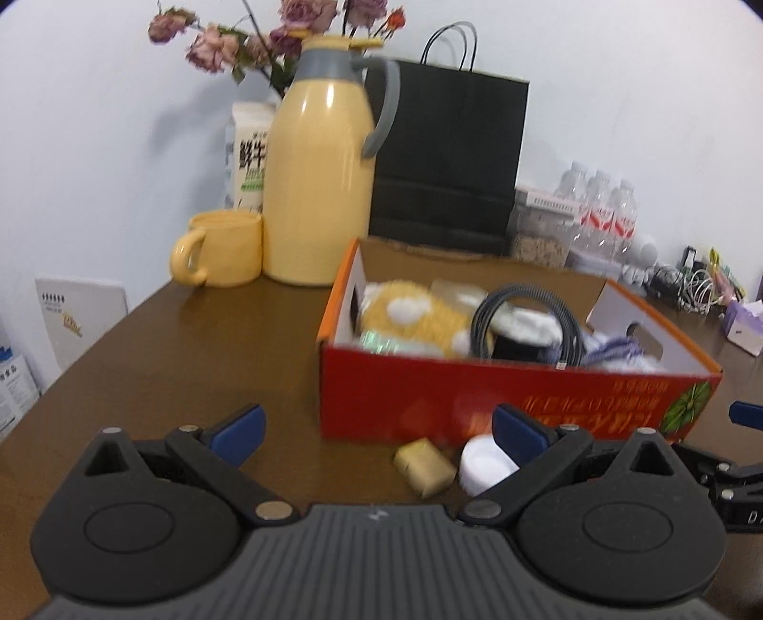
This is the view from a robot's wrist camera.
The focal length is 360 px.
Which is it for the yellow mug to reach the box @ <372, 397>: farther from the camera, or closer to it?

closer

right or left: where does the yellow mug have to go to get to the box @ <372, 397>?

right

In the photo, does the yellow mug lie right or left of the yellow plush?

left

